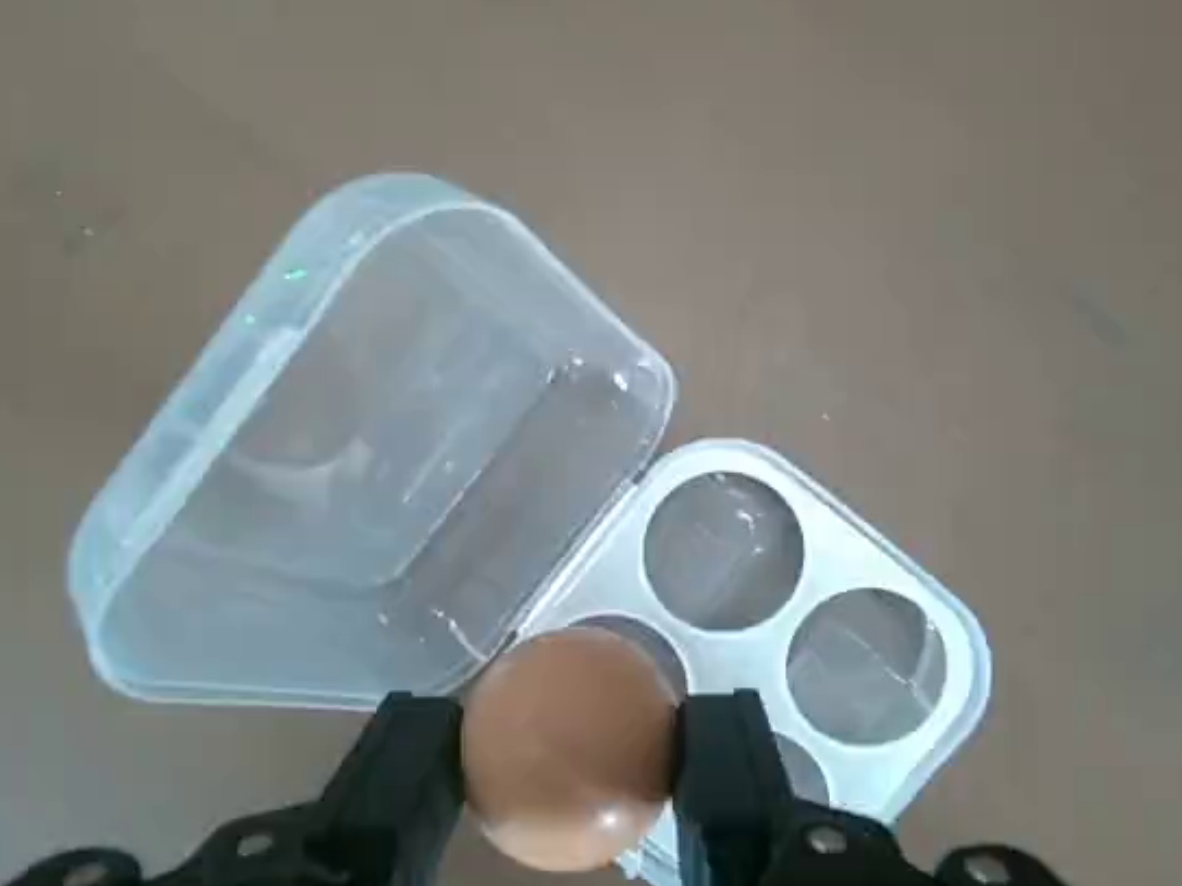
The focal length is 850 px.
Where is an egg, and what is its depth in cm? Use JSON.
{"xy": [569, 715], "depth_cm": 12.6}
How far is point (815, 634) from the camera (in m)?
0.240
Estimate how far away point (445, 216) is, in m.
0.130
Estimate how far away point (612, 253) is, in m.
0.241
